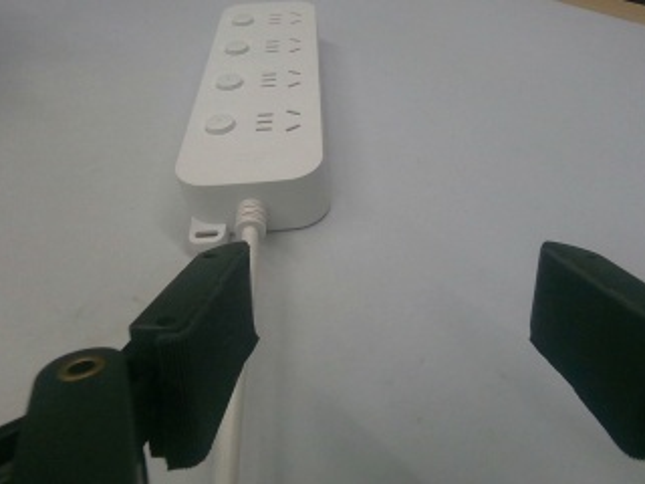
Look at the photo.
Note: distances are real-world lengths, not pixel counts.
The direct distance between pixel column 150, row 113 and pixel column 192, row 454 works out to 26.5 cm.
The distance between the camera and pixel column 498, row 35 comes out to 34.6 cm.
Pixel column 575, row 331 is at a depth of 8.0 cm.
